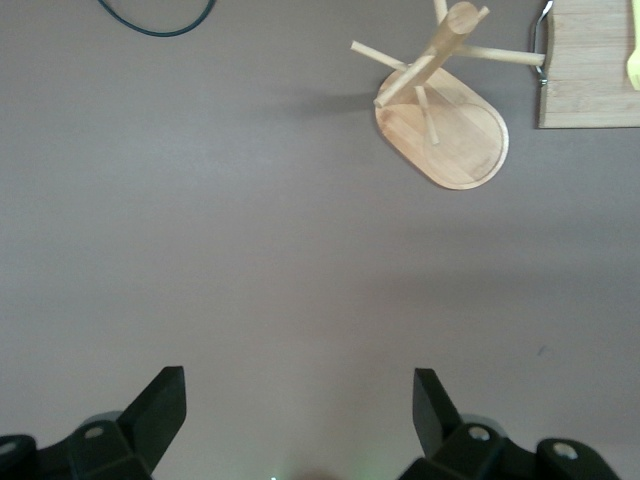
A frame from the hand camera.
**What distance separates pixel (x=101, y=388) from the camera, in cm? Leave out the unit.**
67.9

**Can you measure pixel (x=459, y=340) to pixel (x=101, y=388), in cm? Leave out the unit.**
62.7

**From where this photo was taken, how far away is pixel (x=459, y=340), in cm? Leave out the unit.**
64.2

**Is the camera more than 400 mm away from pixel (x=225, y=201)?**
yes

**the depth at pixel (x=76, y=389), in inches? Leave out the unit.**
26.8

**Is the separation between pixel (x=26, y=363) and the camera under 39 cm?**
no

